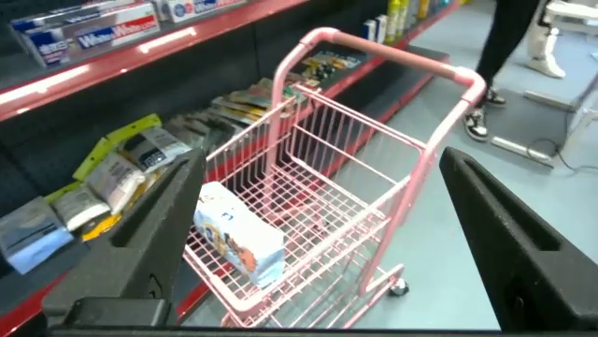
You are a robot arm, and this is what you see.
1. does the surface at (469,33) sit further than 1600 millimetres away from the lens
yes
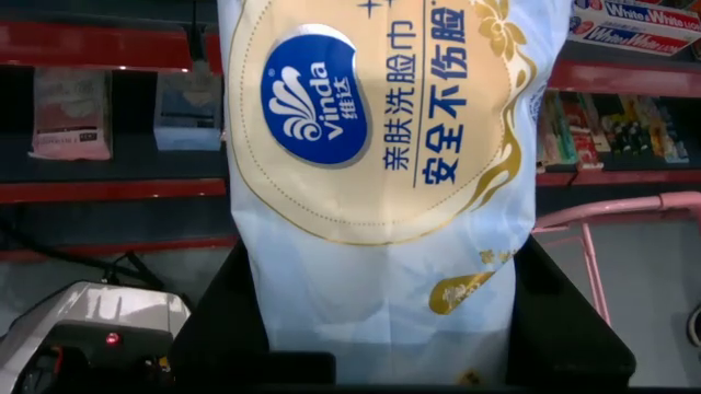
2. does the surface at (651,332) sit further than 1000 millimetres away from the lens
yes
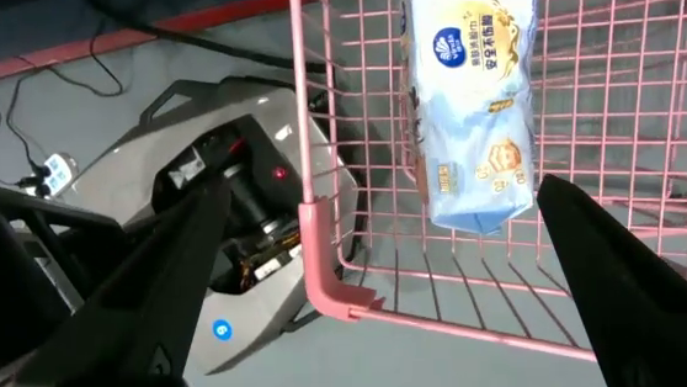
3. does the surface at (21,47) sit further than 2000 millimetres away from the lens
no
